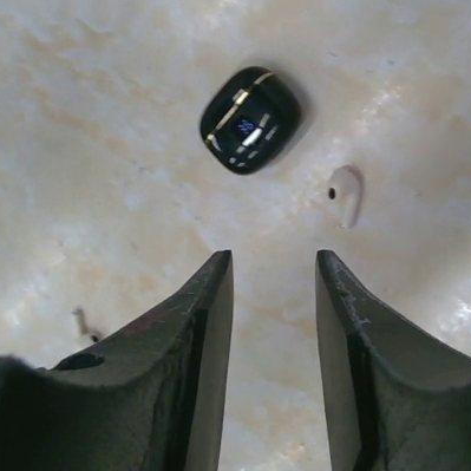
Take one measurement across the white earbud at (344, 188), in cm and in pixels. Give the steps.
Actual size ≈ 3.2 cm
Endpoints: (344, 167), (344, 227)
Size in the image = 227 − 167 = 60 px
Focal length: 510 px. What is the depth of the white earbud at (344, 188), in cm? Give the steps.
Distance from the camera = focal length × actual size / size in the image = 510 × 3.2 / 60 = 27.2 cm
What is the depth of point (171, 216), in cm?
31.1
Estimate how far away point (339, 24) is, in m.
0.254
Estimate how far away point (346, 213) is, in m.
0.270
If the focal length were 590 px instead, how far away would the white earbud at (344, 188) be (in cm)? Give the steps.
Distance from the camera = focal length × actual size / size in the image = 590 × 3.2 / 60 = 31.5 cm
